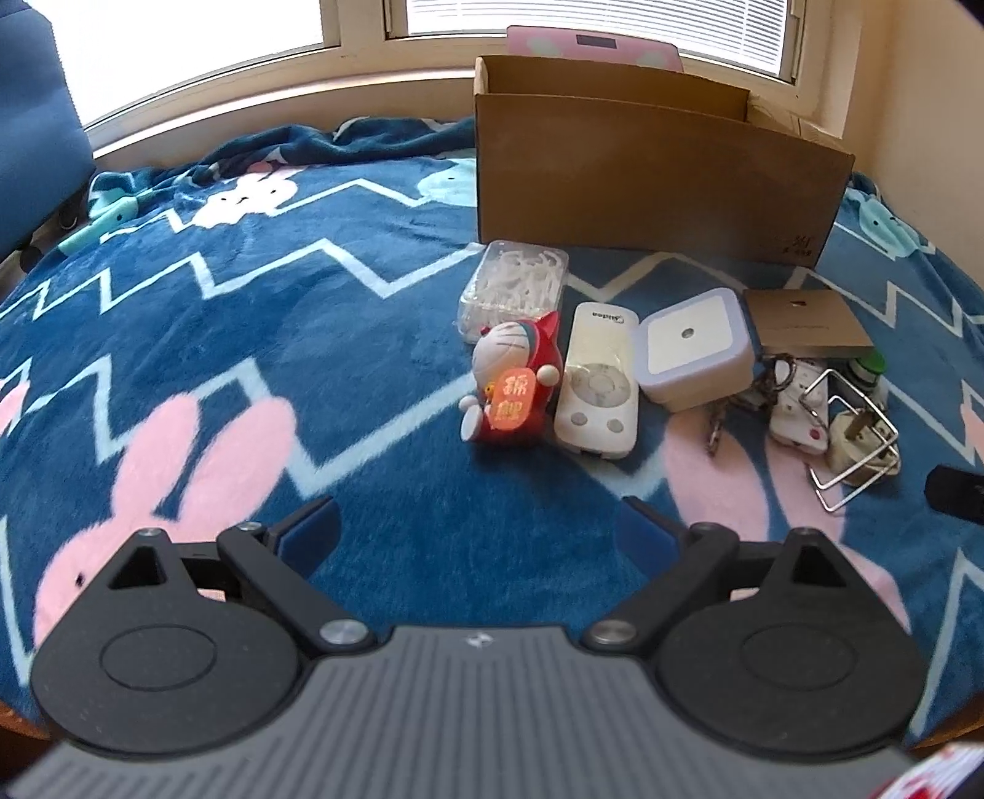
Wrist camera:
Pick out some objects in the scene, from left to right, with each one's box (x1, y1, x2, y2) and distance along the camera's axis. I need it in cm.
clear plastic box: [457, 240, 568, 344]; 27.6 cm
red cat figurine: [459, 312, 563, 444]; 21.7 cm
large brown cardboard box: [475, 55, 854, 267]; 29.7 cm
pink box: [506, 25, 684, 72]; 51.0 cm
white remote control: [554, 302, 639, 459]; 22.2 cm
white square box: [633, 288, 755, 412]; 21.6 cm
small brown cardboard box: [743, 289, 874, 359]; 25.2 cm
white remote control: [769, 360, 829, 455]; 21.8 cm

